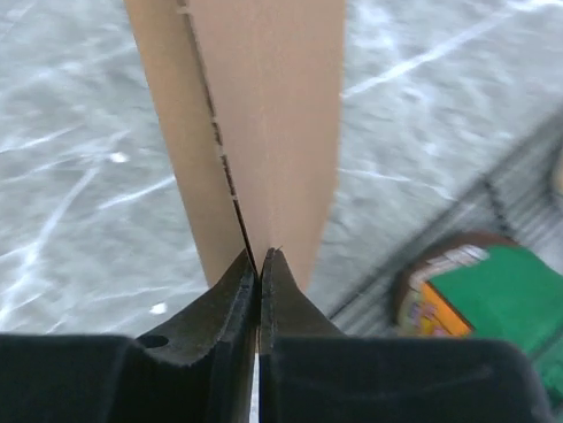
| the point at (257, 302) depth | 110 millimeters |
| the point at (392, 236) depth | 365 millimeters |
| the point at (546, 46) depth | 363 millimeters |
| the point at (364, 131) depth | 322 millimeters |
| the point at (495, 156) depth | 382 millimeters |
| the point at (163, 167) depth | 274 millimeters |
